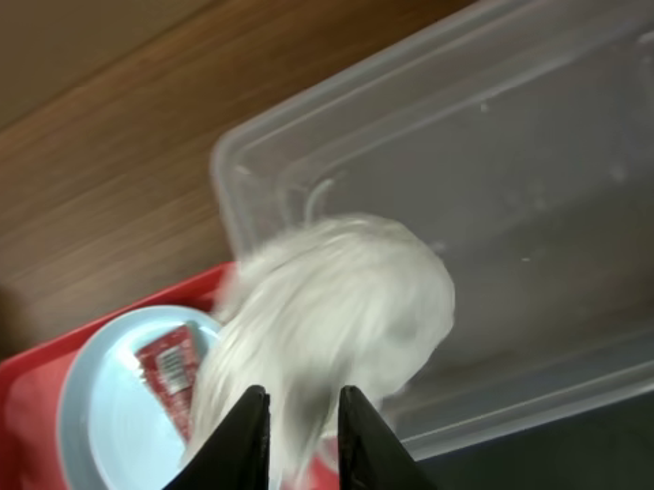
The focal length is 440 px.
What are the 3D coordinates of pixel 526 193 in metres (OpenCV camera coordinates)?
(0.131, -0.034, 0.297)

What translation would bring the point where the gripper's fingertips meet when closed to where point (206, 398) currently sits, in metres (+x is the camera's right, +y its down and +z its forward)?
(-0.028, 0.008, 0.026)

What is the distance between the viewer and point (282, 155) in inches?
13.11

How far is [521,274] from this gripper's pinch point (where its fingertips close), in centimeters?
24.0

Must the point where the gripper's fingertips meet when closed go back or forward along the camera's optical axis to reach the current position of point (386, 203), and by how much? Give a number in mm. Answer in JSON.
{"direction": "forward", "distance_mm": 220}

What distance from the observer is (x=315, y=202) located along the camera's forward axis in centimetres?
32.6

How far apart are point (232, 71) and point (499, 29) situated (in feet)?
0.67

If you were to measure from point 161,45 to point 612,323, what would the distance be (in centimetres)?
39.7

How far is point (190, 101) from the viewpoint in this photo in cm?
36.7

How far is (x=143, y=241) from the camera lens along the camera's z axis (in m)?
0.36

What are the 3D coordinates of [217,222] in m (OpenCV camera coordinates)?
(-0.088, -0.018, 0.351)

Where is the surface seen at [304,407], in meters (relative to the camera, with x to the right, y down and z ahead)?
(-0.006, 0.044, 0.118)

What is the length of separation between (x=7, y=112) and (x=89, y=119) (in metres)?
0.07

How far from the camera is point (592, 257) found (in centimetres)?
28.8

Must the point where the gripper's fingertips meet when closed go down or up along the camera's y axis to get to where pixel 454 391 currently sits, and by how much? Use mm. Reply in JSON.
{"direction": "down", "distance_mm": 61}

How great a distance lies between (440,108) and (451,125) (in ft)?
0.05

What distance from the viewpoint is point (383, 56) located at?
30.9 cm

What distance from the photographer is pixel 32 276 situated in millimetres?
383

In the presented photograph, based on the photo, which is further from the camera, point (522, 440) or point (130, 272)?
point (130, 272)

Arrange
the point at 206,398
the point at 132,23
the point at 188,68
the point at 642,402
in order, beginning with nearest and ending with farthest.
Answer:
the point at 206,398 → the point at 642,402 → the point at 132,23 → the point at 188,68

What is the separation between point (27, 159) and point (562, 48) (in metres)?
0.45

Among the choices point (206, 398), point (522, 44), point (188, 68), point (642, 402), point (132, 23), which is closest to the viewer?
point (206, 398)

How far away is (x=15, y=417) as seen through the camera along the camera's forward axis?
365mm

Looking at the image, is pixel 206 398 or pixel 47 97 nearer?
pixel 206 398

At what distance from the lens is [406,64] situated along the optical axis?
1.013ft

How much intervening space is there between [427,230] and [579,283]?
0.327ft

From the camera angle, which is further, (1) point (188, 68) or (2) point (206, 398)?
(1) point (188, 68)
